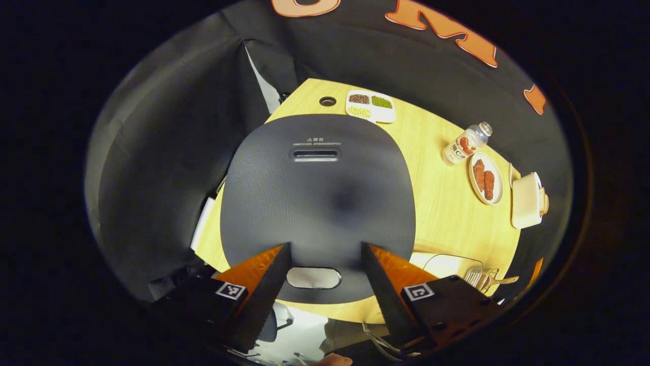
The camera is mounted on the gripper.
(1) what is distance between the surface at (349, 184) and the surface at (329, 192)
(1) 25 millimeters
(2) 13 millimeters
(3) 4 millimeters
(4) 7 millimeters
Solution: (1) 25 millimeters
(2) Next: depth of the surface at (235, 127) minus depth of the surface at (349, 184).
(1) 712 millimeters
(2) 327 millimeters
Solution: (1) 712 millimeters
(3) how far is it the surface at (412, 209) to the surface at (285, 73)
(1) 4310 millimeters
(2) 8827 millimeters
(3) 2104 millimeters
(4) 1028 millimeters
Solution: (4) 1028 millimeters
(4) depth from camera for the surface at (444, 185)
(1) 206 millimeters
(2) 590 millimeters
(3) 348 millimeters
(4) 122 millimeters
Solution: (3) 348 millimeters
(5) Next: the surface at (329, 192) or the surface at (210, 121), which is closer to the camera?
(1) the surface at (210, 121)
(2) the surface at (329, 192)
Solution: (2) the surface at (329, 192)
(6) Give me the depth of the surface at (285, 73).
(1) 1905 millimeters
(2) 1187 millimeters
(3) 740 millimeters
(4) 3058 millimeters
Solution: (3) 740 millimeters
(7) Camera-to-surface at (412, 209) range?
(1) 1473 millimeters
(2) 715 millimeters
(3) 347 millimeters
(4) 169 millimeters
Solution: (4) 169 millimeters
